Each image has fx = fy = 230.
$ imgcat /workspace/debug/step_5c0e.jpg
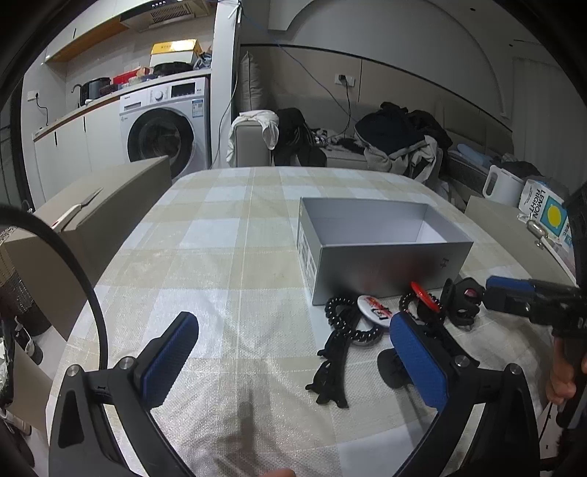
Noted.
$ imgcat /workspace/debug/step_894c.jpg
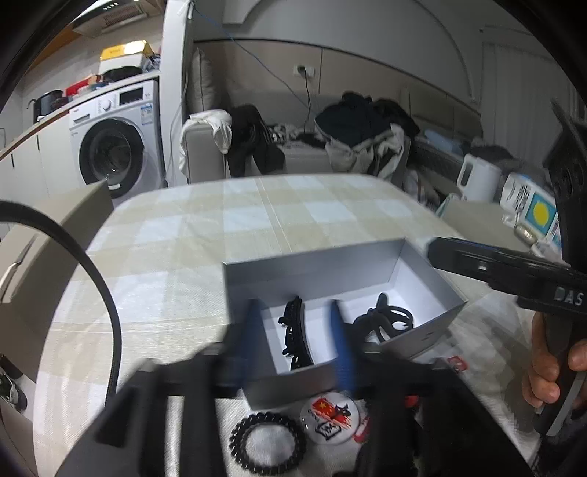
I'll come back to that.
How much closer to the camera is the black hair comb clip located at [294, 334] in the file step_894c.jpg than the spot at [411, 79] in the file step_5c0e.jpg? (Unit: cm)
128.1 cm
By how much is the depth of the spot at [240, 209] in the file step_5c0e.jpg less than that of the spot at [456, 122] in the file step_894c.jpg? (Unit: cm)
150.7 cm
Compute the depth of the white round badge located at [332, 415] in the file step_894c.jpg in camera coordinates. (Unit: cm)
12.9 cm
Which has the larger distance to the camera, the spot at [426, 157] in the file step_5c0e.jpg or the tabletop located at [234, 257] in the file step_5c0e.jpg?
the spot at [426, 157] in the file step_5c0e.jpg
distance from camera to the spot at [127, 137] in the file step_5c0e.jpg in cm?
98.9 cm
